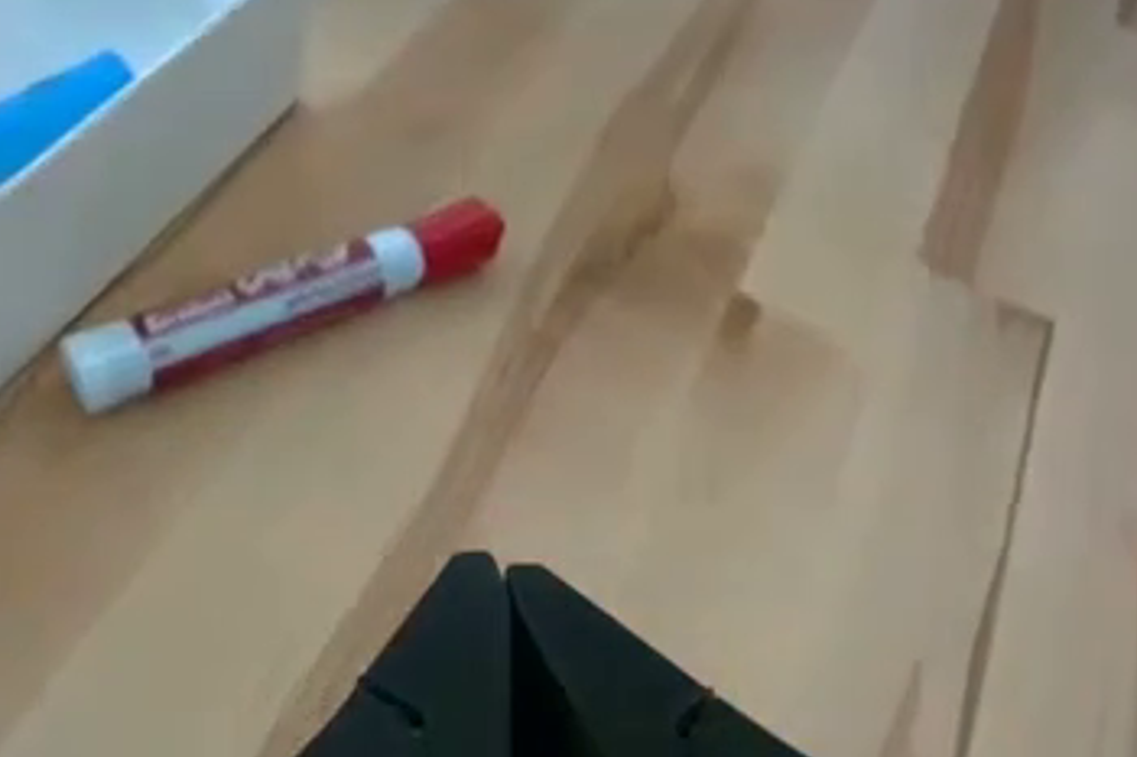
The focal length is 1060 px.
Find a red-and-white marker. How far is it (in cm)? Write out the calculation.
Pixel: (284, 303)
Opposite edges: (68, 380), (501, 223)
Apparent span = √((501 - 68)² + (380 - 223)²) = 461 px
Real span ≈ 11.9 cm
Distance = focal length × real span / apparent span = 1060 × 11.9 / 461 = 27.4 cm
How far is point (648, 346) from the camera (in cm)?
28.3
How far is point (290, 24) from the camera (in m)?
0.29
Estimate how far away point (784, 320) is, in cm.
29.4
